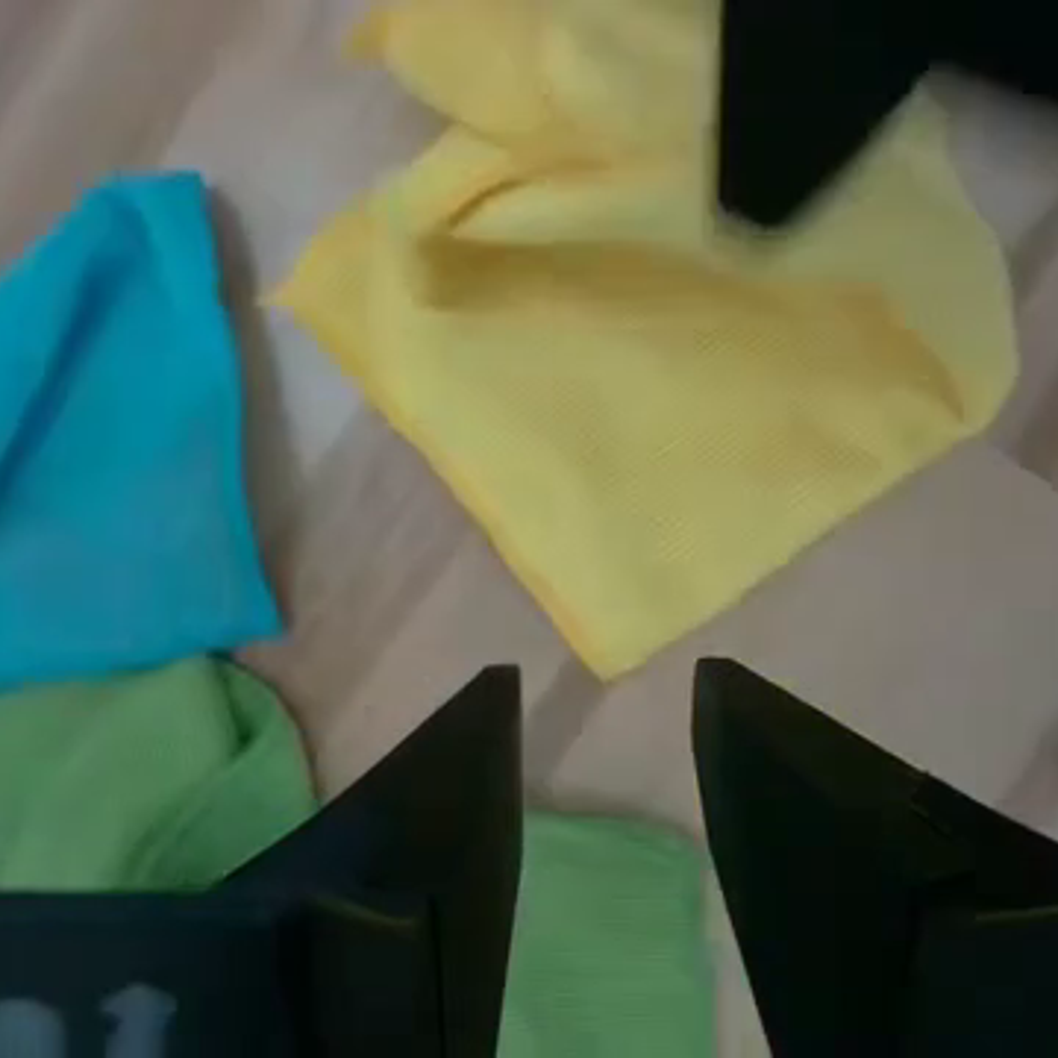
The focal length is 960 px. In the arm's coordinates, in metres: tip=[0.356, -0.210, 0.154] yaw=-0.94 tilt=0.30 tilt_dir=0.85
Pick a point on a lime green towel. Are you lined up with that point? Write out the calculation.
Lime green towel: pixel (110, 777)
Going straight down, the gripper lands at: (593, 585)
Offset right in the image ≈ -0.134 m
Offset up in the image ≈ -0.055 m
Image right, in the arm's axes = (cos(yaw), sin(yaw)) = (cos(-0.94), sin(-0.94)) = (0.590, -0.808)
Image up, in the arm's axes = (-sin(yaw), cos(yaw)) = (0.808, 0.590)
Move = offset right * image right + offset up * image up = -0.134 * (0.590, -0.808) + (-0.055) * (0.808, 0.590) = (-0.123, 0.076) m
New position = tip + move = (0.356, -0.210) + (-0.123, 0.076) = (0.233, -0.134) m
Distance to move = sqrt((-0.123)^2 + 0.076^2) = 0.145 m
Lined up (within 0.02 m)? 0.145 >= 0.02, so no
